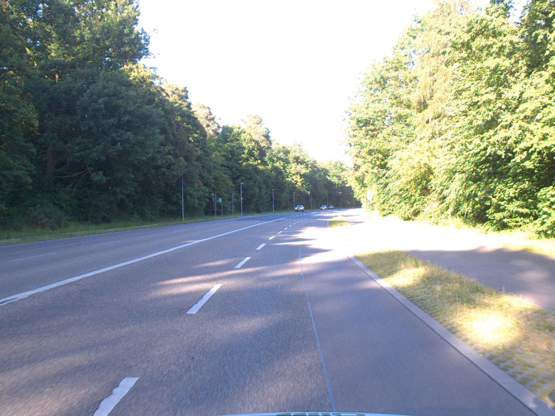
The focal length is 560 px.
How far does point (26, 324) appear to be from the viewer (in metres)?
7.34

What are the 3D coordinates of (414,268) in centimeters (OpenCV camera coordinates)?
(329, 140, 1341)

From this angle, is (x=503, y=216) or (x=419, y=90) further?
(x=419, y=90)

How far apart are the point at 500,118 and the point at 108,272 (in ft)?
47.5

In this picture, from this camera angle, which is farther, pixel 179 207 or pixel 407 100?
pixel 179 207

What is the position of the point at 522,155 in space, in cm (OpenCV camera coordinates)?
(953, -195, 2158)

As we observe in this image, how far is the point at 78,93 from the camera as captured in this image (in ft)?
116

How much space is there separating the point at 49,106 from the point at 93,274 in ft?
102

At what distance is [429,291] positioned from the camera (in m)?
10.1

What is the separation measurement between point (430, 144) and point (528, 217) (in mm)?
18836

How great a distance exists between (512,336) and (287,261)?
9.49m

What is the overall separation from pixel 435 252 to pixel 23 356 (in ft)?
48.2

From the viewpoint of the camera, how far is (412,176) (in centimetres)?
4505

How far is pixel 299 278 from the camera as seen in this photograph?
1189 cm

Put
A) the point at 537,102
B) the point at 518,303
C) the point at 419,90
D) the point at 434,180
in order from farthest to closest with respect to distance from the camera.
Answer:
the point at 419,90 → the point at 434,180 → the point at 537,102 → the point at 518,303

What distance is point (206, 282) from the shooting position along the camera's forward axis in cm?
1124

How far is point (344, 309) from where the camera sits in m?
8.42

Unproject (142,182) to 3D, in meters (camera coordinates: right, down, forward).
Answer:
(-12.70, -2.29, 53.01)

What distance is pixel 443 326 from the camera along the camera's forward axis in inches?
288

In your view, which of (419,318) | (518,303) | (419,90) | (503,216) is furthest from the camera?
(419,90)

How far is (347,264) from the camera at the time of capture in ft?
49.5

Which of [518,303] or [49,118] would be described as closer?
[518,303]

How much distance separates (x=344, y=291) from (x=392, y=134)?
47149mm
